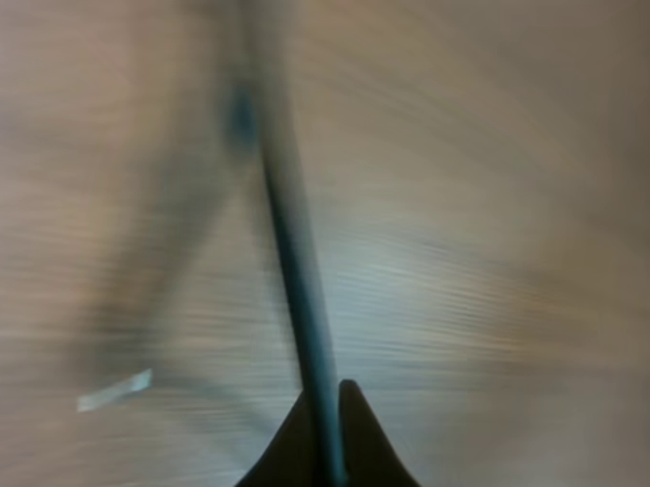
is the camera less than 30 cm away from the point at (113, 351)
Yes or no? yes
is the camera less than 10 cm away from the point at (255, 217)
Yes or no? no
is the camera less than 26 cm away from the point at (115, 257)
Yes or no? yes
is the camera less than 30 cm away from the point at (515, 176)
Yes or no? yes
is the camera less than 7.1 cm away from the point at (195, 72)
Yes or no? no
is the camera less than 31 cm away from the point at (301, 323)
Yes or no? yes
